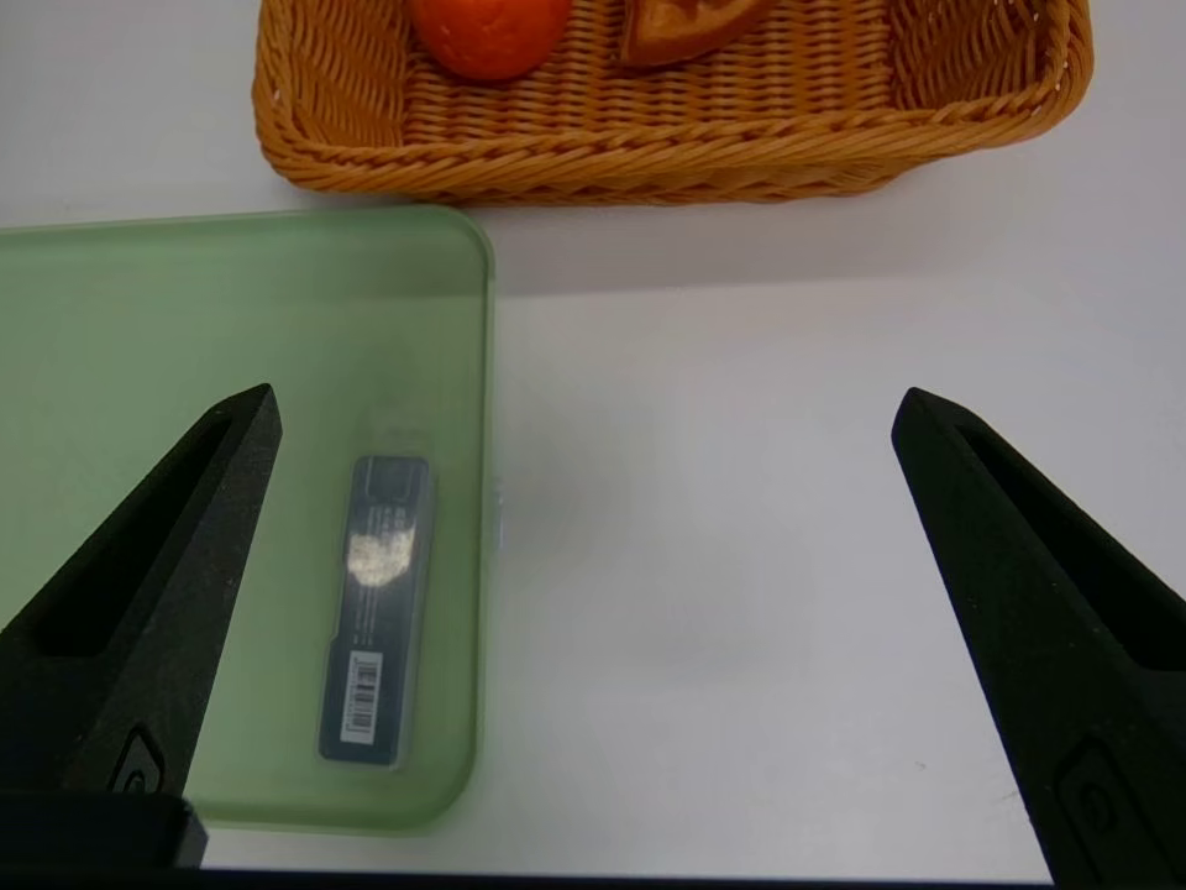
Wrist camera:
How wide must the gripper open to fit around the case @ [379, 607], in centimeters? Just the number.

3.2

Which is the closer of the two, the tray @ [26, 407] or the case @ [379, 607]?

case

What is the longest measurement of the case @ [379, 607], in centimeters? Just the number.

12.1

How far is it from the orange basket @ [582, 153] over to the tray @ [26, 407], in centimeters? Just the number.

28.7

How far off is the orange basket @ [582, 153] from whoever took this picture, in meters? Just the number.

0.284

